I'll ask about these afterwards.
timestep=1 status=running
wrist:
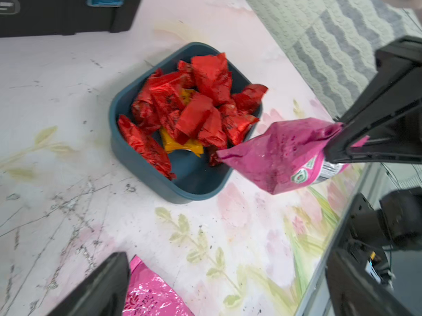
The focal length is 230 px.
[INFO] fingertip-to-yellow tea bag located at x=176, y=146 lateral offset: left 3 inches
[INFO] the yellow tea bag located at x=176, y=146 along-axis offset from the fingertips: 9 inches
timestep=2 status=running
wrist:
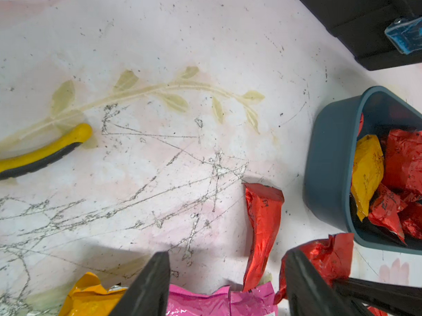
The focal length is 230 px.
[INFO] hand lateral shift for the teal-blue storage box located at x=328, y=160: right 4 inches
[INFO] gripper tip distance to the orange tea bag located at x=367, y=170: 11 inches
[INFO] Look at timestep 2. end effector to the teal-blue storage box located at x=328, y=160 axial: 6 inches
